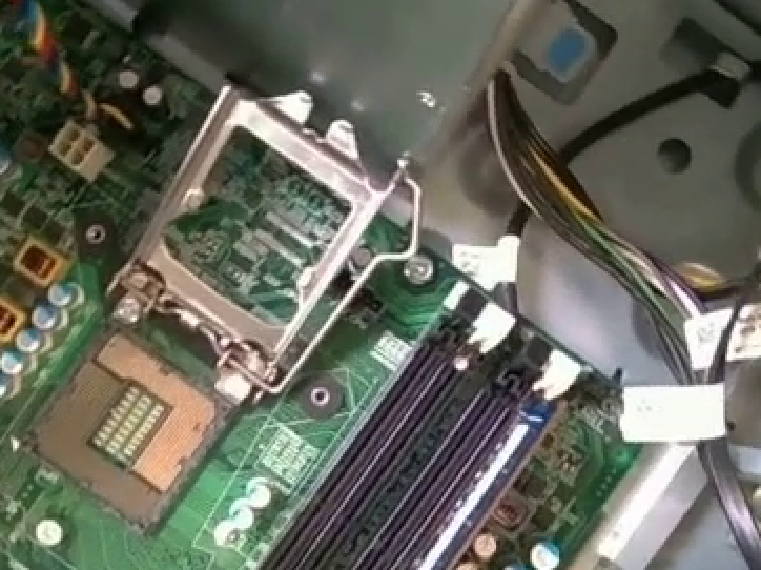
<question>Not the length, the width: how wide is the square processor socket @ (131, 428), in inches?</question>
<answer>approximately 1.6in</answer>
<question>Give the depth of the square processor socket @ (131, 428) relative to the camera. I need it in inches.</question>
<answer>approximately 8.9in</answer>
